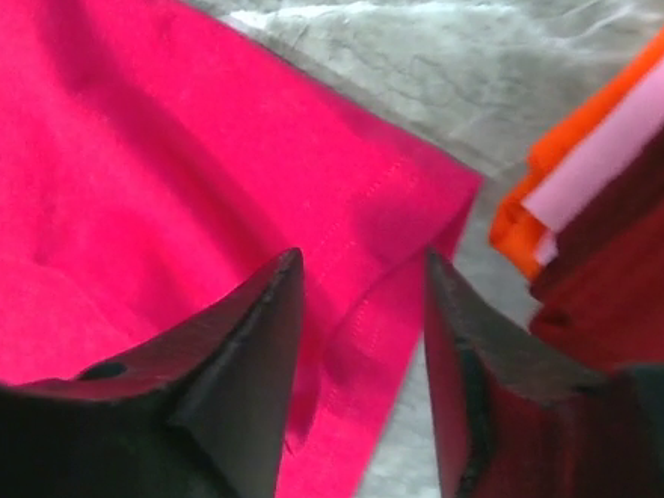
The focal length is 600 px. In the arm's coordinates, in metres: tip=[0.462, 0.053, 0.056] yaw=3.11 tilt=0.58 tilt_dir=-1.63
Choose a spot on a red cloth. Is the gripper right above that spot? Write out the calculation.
Red cloth: pixel (103, 156)
Going straight down, the gripper lands at: (364, 215)
Offset right in the picture ≈ -0.076 m
Offset up in the picture ≈ 0.021 m
Picture right, in the arm's axes = (cos(yaw), sin(yaw)) = (cos(3.11), sin(3.11)) = (-1.000, 0.032)
Picture up, in the arm's axes = (-sin(yaw), cos(yaw)) = (-0.032, -1.000)
Move = offset right × picture right + offset up × picture up = -0.076 × (-1.000, 0.032) + 0.021 × (-0.032, -1.000) = (0.075, -0.023) m
Goal = tip + move = (0.462, 0.053) + (0.075, -0.023) = (0.537, 0.030) m
Distance to move = √(0.075² + (-0.023)²) = 0.078 m
Lined up (within 0.02 m)? 0.078 ≥ 0.02, so no
